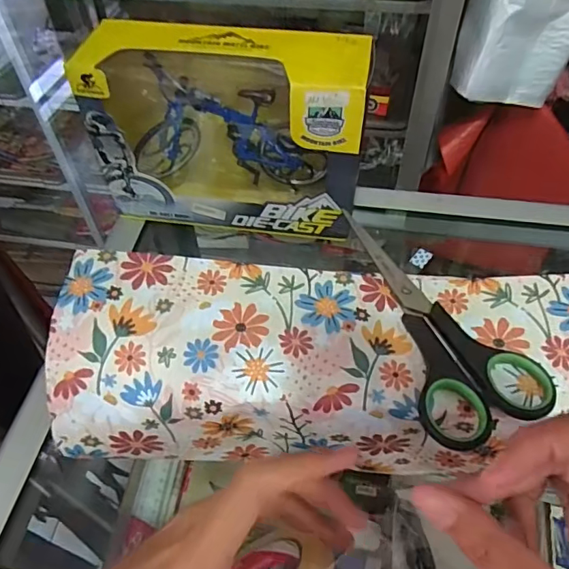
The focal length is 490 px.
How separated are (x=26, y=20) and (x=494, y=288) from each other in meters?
1.064

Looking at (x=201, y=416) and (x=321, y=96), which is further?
(x=321, y=96)

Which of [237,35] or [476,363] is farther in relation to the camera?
[237,35]

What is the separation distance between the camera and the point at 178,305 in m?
0.266

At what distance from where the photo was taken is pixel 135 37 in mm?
358

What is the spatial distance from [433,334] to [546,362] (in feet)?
0.185

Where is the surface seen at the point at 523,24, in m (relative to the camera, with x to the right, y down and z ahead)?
(0.354, -0.385, 0.725)

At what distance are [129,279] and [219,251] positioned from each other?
1088mm

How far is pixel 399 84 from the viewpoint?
3.295 feet

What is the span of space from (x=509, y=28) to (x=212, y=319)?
2.338ft

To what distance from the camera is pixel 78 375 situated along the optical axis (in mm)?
254

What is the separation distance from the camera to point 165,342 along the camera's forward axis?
254mm

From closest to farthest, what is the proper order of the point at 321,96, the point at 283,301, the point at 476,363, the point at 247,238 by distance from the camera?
the point at 476,363
the point at 283,301
the point at 321,96
the point at 247,238

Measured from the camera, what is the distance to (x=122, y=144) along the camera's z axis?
38.9 centimetres

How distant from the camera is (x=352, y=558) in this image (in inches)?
17.73

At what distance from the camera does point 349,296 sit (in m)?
0.276

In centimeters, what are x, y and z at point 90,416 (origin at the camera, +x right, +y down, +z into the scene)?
(-10.1, 6.9, 25.6)

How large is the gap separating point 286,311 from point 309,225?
0.172 metres

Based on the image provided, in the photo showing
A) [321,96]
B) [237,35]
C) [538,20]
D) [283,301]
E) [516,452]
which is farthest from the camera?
[538,20]

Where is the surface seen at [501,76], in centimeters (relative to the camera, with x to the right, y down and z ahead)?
(34.1, -32.7, 77.0)

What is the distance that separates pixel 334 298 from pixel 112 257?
0.129m

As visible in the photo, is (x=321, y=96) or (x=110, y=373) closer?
(x=110, y=373)

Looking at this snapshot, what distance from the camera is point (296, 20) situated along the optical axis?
3.827 feet
